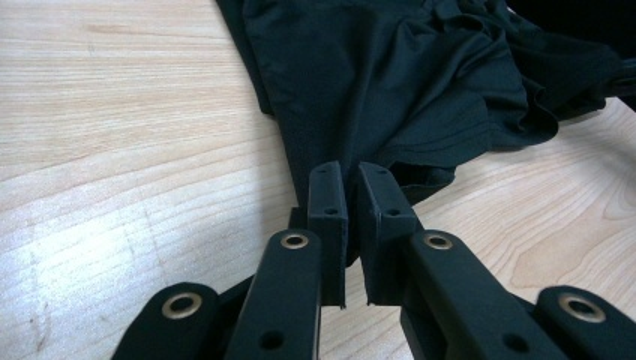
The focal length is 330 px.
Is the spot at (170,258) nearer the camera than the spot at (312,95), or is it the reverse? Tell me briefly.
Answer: Pretty sure it's the spot at (170,258).
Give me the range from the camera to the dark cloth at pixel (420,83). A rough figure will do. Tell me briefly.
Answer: Roughly 0.24 m.
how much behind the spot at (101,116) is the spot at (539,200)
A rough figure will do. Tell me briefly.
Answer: I'd say 0.07 m.
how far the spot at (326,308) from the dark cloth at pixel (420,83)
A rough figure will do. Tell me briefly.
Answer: Looks like 0.18 m.
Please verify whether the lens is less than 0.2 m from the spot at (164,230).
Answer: Yes.
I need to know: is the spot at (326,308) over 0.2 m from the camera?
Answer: No.
